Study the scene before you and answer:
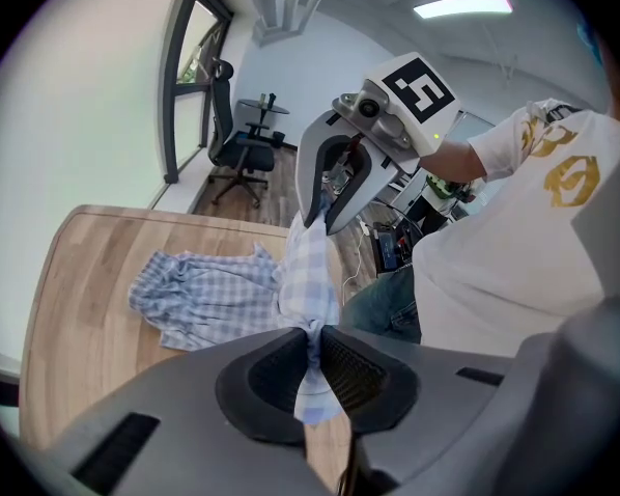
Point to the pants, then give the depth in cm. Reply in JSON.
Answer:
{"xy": [201, 293], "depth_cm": 23.0}

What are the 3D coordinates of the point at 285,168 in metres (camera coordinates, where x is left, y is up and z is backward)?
(0.375, 1.218, -2.243)

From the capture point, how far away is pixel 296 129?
2.467 metres

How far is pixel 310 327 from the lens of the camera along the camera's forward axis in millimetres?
101

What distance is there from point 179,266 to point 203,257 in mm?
49

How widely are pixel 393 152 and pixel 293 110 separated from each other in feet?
10.120

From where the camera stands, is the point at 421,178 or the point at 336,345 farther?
the point at 421,178

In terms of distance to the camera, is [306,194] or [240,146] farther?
[240,146]

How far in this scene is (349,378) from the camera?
0.067 m

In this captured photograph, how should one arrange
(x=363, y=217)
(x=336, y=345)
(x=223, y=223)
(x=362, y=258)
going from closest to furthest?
(x=336, y=345)
(x=223, y=223)
(x=362, y=258)
(x=363, y=217)

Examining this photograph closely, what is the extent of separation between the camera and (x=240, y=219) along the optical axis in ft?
4.374

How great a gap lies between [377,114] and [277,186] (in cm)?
193.6

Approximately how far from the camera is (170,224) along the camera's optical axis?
287 mm

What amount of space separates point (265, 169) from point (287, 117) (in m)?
1.881

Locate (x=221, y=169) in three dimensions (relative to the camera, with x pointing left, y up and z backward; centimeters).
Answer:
(102.5, 90.7, -157.0)

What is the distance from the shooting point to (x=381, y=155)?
129mm

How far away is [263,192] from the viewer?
1.690 m

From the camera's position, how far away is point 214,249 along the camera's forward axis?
0.301 meters
